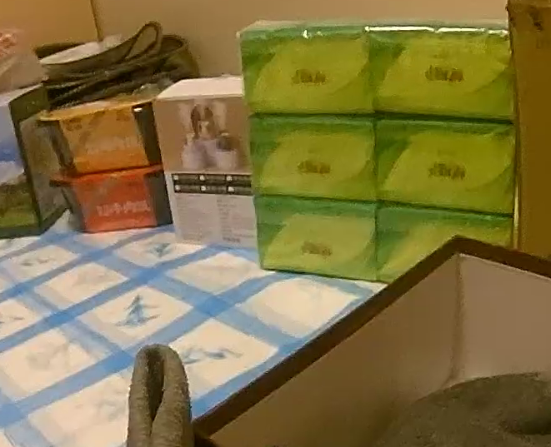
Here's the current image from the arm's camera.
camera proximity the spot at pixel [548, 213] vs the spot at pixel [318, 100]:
The spot at pixel [548, 213]
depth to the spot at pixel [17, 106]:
0.80 m
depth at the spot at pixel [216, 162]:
0.69 m
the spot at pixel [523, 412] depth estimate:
0.37 m
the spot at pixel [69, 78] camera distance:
1.38 m
